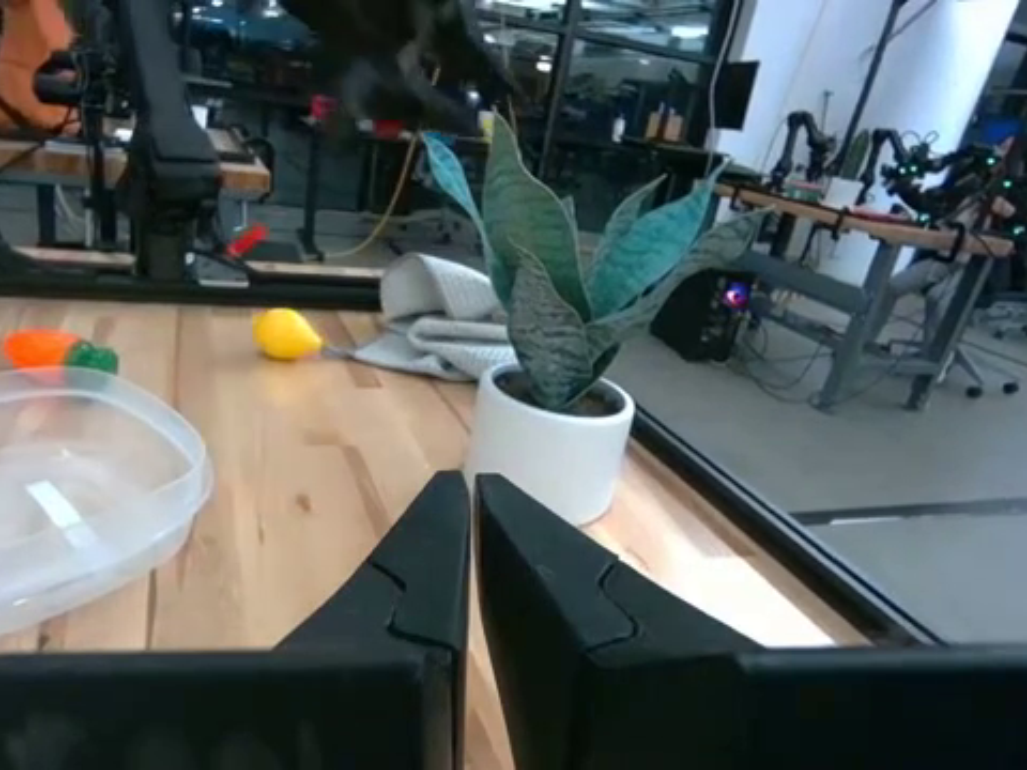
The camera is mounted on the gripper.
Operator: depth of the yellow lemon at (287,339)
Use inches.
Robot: About 23.9 in
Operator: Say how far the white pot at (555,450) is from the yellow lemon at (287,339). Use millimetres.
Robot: About 286 mm
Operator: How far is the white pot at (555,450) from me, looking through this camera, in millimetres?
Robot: About 413 mm
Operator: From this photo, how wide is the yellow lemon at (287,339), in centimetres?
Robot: About 5.1 cm
